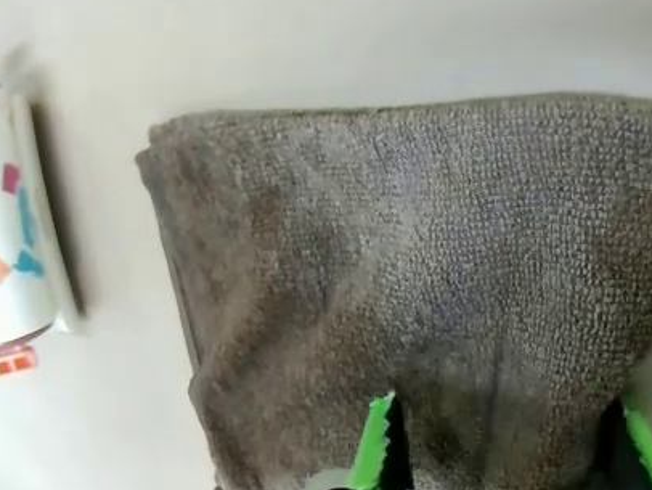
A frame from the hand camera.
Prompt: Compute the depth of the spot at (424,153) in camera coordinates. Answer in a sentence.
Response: I'd estimate 0.134 meters.

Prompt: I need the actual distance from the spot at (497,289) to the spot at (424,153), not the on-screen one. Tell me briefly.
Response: About 0.036 meters.

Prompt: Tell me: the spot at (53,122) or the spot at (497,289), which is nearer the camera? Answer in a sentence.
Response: The spot at (497,289) is the nearer one.

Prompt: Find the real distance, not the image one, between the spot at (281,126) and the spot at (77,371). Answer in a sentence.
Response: My estimate is 0.188 meters.

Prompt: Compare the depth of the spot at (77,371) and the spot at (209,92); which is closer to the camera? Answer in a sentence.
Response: That would be the spot at (209,92).

